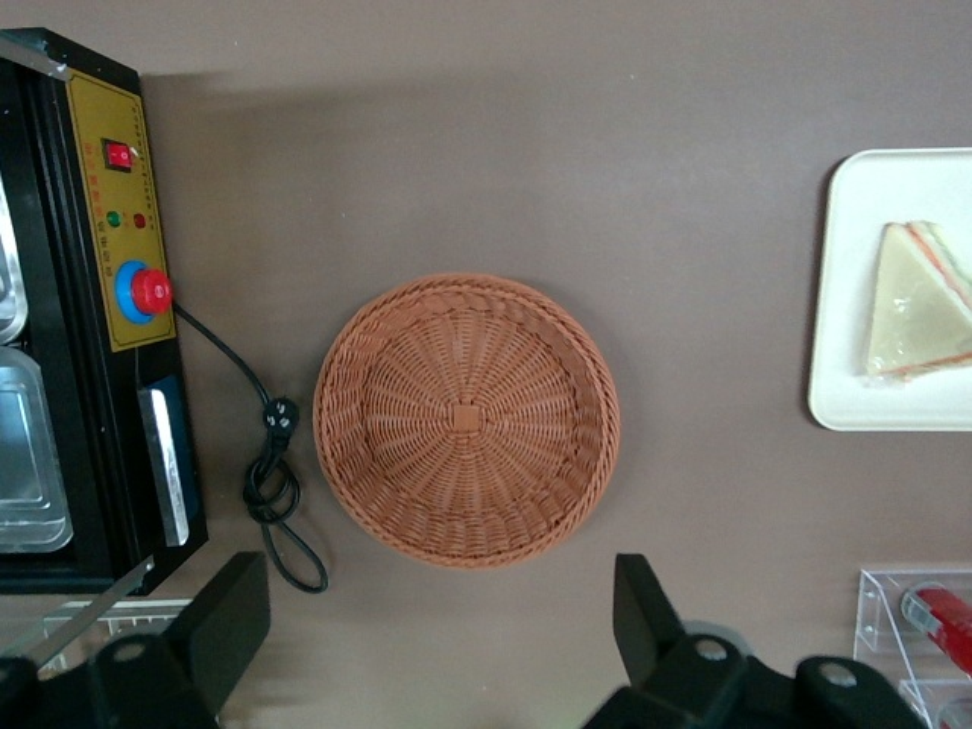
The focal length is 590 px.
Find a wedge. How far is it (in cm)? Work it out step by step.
Pixel: (919, 302)
Endpoints: (918, 220), (918, 375)
Span in pixels = 375 - 220 = 155 px
True span ~ 14.8 cm
Depth = focal length * true span / span in pixels = 590 * 14.8 / 155 = 56.3 cm
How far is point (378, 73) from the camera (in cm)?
55.0
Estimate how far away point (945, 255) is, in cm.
54.9
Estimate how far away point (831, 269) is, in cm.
55.7
